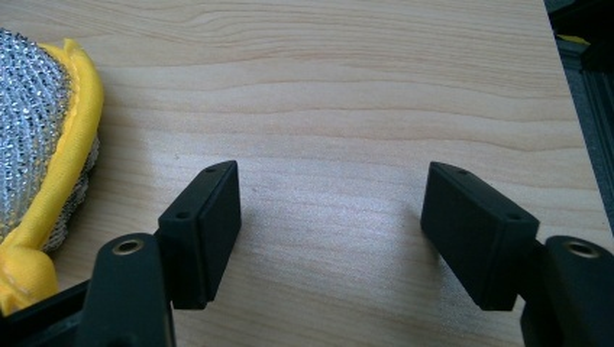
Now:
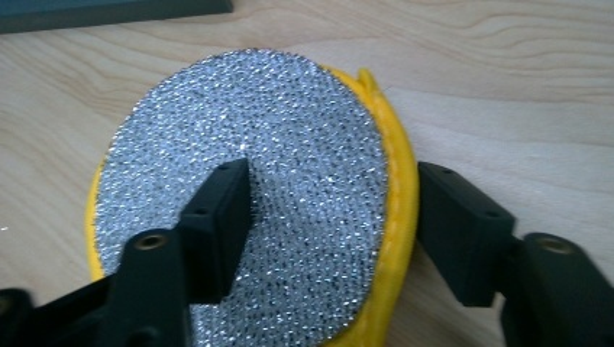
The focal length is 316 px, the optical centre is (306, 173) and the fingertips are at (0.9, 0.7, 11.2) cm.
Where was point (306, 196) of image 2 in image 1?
out of view
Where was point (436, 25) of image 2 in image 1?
[161, 21]
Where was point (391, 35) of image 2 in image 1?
[122, 31]
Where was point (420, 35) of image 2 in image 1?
[147, 29]
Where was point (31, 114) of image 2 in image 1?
out of view
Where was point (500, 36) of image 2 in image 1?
[209, 24]
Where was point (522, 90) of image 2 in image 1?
[225, 55]
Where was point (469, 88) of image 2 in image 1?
[185, 59]
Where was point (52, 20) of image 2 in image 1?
out of view
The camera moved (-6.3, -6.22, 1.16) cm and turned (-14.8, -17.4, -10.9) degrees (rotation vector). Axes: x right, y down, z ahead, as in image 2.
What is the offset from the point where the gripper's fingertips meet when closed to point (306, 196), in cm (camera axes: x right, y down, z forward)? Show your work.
Match in image 1: out of view, so can't triangulate
Depth ≈ 9.7 cm
Right of the camera = (x - centre x) · depth / focal length = (306 - 306) · 9.7 / 316 = 0.0 cm
Down from the camera = (y - centre y) · depth / focal length = (196 - 173) · 9.7 / 316 = 0.7 cm
From the fingertips = (right, down, depth) - fingertips = (0.0, 0.7, 9.7) - (0.9, 0.7, 11.2) = (-0.9, 0.0, -1.5) cm
Between the fingers? yes
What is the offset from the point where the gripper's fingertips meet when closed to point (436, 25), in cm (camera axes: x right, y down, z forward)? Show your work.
Match in image 1: (161, 21)
Lens distortion: small
Corrected for the turn = (161, 21) rotated by (14.8, 17.4, 10.9) degrees = (292, -98)
Disparity in x = 292 - 436 = -144 px
Pixels from centre = 292 - 306 = -14 px
Depth = (focal length · move right - pixels from centre · move ahead) / disparity = (316 · (-6.3) - (-14) · 1.16) / (-144) = (-1990.8 - (-16.24)) / (-144) = -1974.56 / (-144) = 13.7 cm
Right of the camera = (x - centre x) · depth / focal length = (436 - 306) · 13.7 / 316 = 5.6 cm
Down from the camera = (y - centre y) · depth / focal length = (25 - 173) · 13.7 / 316 = -6.4 cm
From the fingertips = (right, down, depth) - fingertips = (5.6, -6.4, 13.7) - (0.9, 0.7, 11.2) = (4.7, -7.1, 2.5) cm
Between the fingers? no
